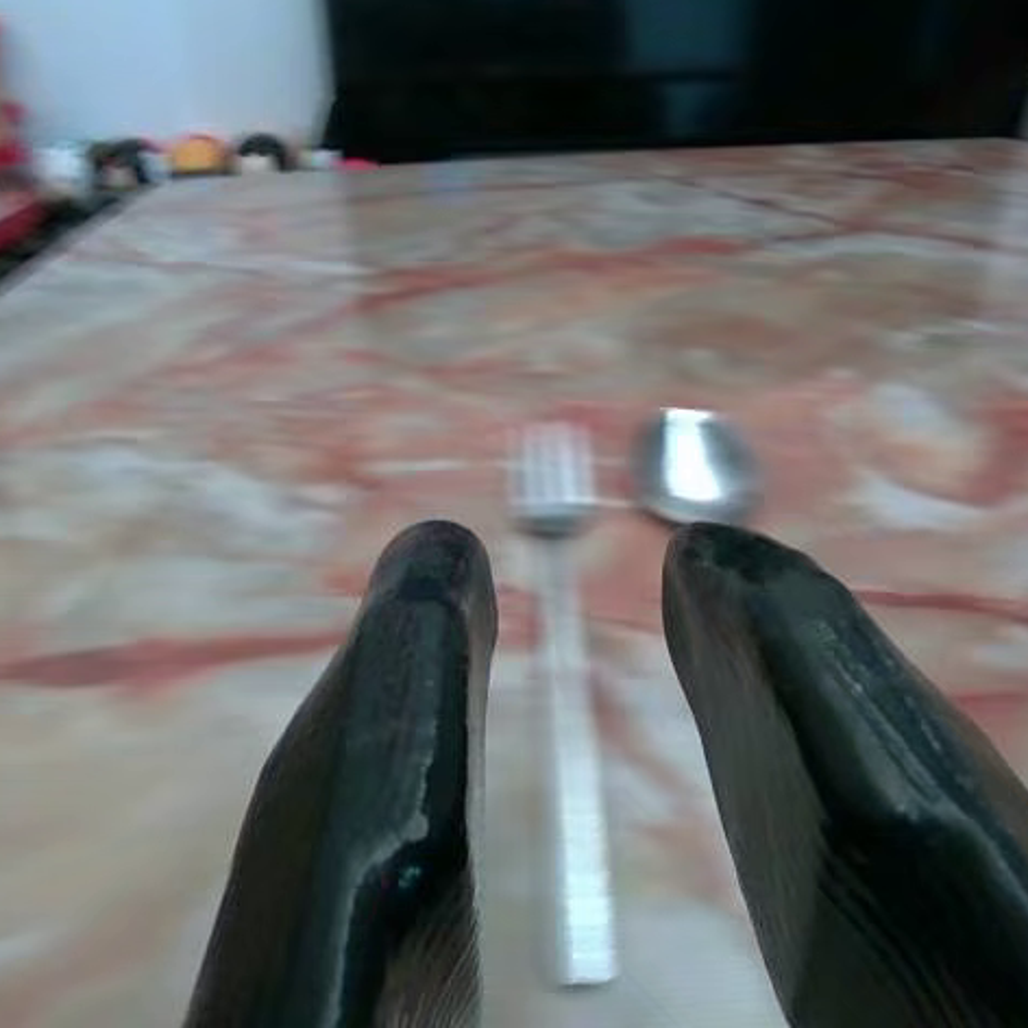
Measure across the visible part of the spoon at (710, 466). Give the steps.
Real span ≈ 3.9 cm
Edge pixels: (634, 466), (754, 466)
Apparent span = 754 - 634 = 120 px
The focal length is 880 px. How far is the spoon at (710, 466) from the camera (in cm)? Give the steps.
Depth = focal length * real span / apparent span = 880 * 3.9 / 120 = 28.6 cm
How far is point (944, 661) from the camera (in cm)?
22.2
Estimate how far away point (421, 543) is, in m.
0.094
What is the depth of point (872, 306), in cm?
44.7
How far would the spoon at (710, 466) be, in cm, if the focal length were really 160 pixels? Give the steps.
Depth = focal length * real span / apparent span = 160 * 3.9 / 120 = 5.2 cm
